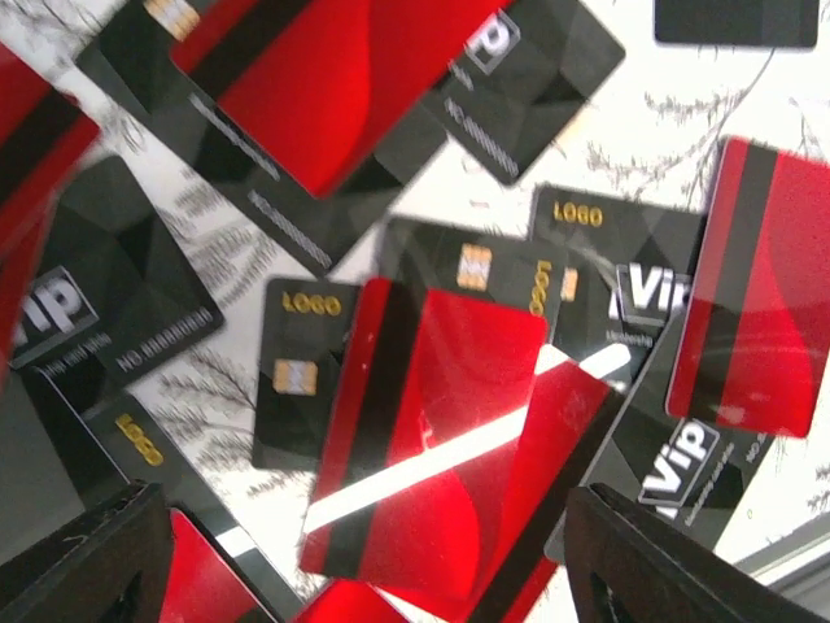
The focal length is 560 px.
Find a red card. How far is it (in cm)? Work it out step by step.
Position in the image: (787, 208)
Endpoints: (736, 426), (799, 157)
Size in the image = sqrt((799 - 736)**2 + (426 - 157)**2) = 276 px
Real size ~ 8.5 cm
Distance = focal length * real size / size in the image = 560 * 8.5 / 276 = 17.2 cm
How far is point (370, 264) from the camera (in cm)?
15.5
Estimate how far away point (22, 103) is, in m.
0.139
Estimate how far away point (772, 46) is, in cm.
16.7
